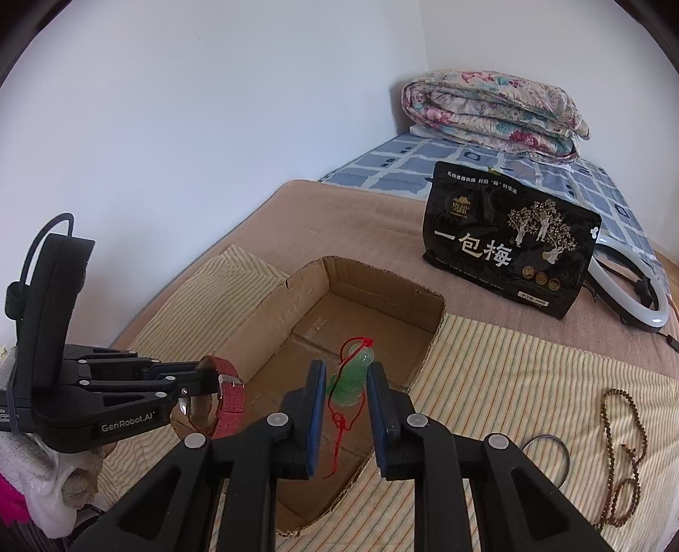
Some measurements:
How far does the green pendant at (355, 379) lie from the point of view of this shot? Measure in centimetres.
Answer: It's about 12.4 cm away.
please estimate depth for the spot at (418, 352)
Measure in centimetres.
Answer: It's about 27.4 cm away.
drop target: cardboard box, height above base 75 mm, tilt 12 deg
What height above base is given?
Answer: 75 mm
Report the depth value at the spot at (539, 251). Measure in centimetres.
Answer: About 26.8 cm.
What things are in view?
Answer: Cardboard box, green pendant on red cord, watch with red strap, black bag, bangle, bead string, ring-shaped light, folded quilt, bedding, grippers
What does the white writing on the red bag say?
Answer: The bag is black; it says 一包梅.
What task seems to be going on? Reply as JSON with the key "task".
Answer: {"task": "moving jewellery and a watch into or out of a cardboard box"}
